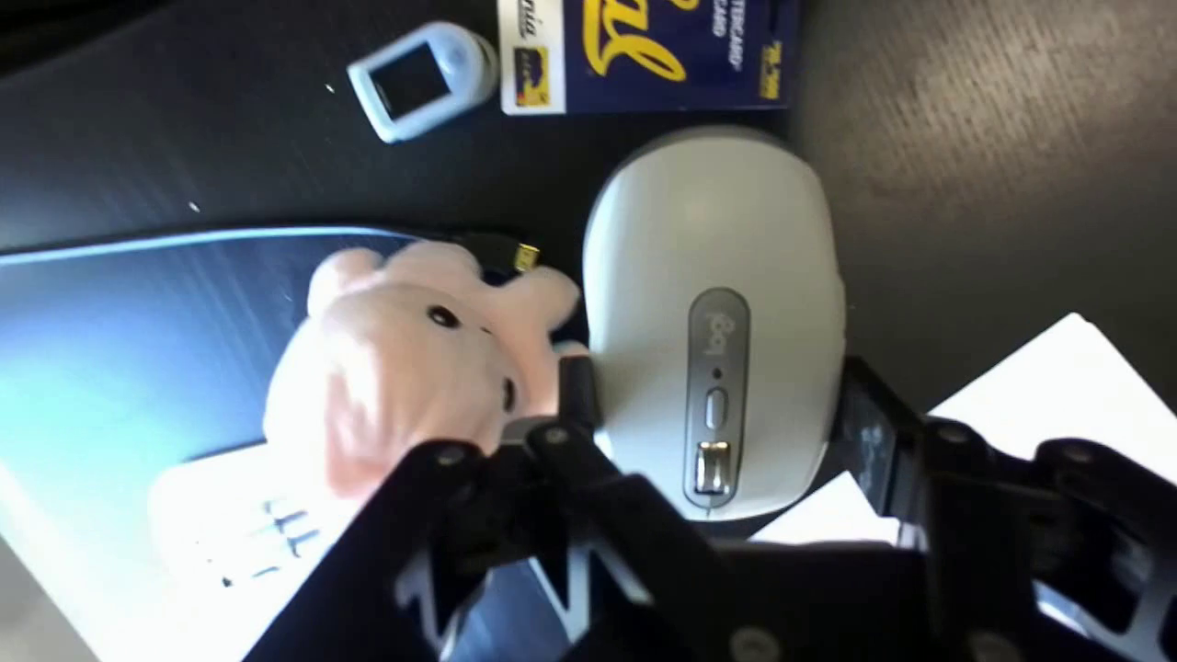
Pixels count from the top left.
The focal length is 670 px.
How wide does the hand have to open to take the white mouse in meters?
0.060 meters

Length of the white mouse (longest side) in meters?
0.094 meters

